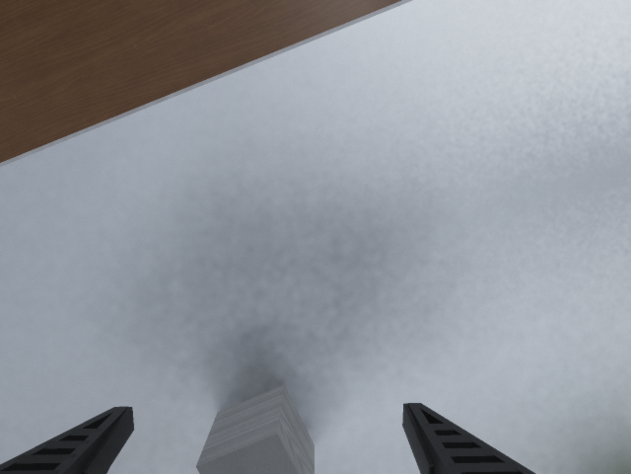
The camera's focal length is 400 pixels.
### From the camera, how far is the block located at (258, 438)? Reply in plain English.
Looking through the camera, the block located at (258, 438) is about 14.0 centimetres away.

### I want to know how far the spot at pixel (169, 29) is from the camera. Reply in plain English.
From the viewpoint of this photo, the spot at pixel (169, 29) is 92.7 centimetres away.

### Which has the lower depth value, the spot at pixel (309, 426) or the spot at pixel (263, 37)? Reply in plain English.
Of the spot at pixel (309, 426) and the spot at pixel (263, 37), nearest the camera position is the spot at pixel (309, 426).

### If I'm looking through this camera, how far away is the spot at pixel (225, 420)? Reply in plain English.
By my estimate, the spot at pixel (225, 420) is 16.3 centimetres from the camera.

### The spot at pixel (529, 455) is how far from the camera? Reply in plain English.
The depth at the spot at pixel (529, 455) is 17.6 centimetres.

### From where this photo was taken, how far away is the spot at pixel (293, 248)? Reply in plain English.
The depth of the spot at pixel (293, 248) is 16.0 centimetres.

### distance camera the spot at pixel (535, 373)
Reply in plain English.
The range from the camera to the spot at pixel (535, 373) is 17.0 centimetres.

